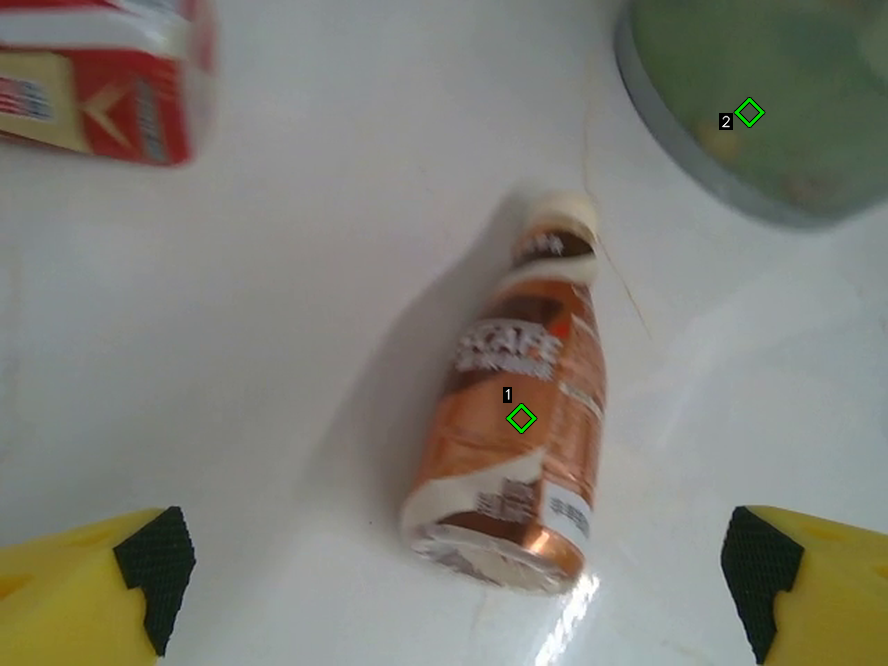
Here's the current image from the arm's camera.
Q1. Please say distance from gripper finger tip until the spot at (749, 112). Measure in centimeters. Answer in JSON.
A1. {"estimate_cm": 29.7}

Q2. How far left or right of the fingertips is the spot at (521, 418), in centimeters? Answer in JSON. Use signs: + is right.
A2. {"right_cm": 2.1}

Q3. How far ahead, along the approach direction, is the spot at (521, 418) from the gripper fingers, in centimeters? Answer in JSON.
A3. {"estimate_cm": 7.1}

